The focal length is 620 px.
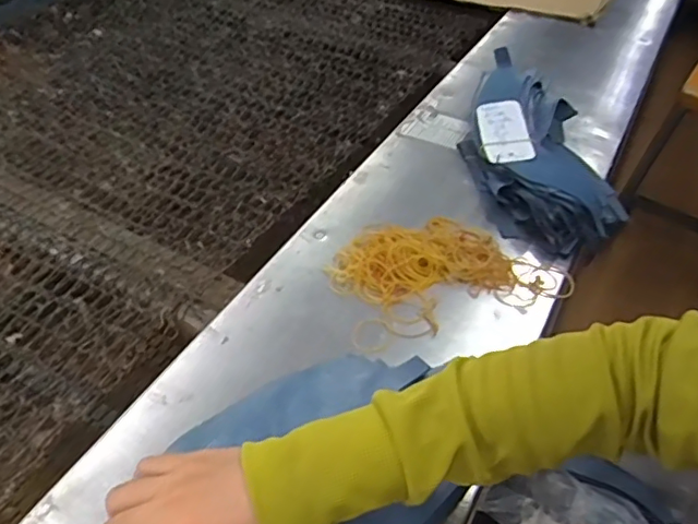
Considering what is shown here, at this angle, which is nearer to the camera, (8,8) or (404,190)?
(404,190)

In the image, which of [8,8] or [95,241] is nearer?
[95,241]

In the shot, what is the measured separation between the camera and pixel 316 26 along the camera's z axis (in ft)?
3.502

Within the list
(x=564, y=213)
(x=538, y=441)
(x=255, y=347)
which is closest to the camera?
(x=538, y=441)

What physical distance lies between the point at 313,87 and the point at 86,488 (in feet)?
2.186

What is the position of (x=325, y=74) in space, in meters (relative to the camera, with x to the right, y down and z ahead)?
(-0.036, -0.291, 0.958)

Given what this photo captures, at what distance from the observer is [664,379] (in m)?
0.332

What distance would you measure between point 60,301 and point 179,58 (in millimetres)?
520

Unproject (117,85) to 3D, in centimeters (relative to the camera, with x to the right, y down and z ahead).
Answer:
(-33.8, -25.7, 90.0)

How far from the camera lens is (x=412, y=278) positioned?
590 millimetres

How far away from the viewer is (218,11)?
1093 millimetres

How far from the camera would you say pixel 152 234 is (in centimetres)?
66.9

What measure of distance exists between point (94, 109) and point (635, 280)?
152.1 cm

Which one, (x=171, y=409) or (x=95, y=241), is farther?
(x=95, y=241)

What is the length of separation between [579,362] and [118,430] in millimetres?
338

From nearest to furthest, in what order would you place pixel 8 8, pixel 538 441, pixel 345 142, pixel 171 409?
pixel 538 441
pixel 171 409
pixel 345 142
pixel 8 8

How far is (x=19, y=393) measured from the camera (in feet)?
1.710

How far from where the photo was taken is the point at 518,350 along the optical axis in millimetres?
378

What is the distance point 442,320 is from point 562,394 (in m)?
0.233

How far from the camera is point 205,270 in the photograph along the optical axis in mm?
629

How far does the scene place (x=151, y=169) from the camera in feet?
2.499

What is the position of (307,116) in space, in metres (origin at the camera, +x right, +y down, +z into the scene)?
(-0.059, -0.205, 0.870)

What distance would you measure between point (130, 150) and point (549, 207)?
0.519 metres
